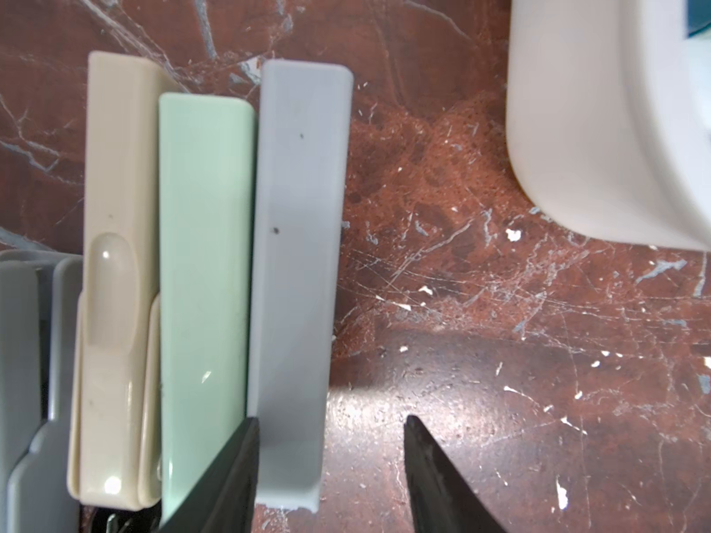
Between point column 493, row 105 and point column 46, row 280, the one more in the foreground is point column 46, row 280.
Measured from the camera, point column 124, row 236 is 8 centimetres away.
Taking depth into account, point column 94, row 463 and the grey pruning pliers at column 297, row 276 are 9 centimetres apart.
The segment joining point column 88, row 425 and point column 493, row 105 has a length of 18 centimetres.
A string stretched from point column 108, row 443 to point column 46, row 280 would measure 6 centimetres.
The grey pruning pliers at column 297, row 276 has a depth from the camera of 9 centimetres.
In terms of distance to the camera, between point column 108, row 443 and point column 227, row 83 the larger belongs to point column 227, row 83.
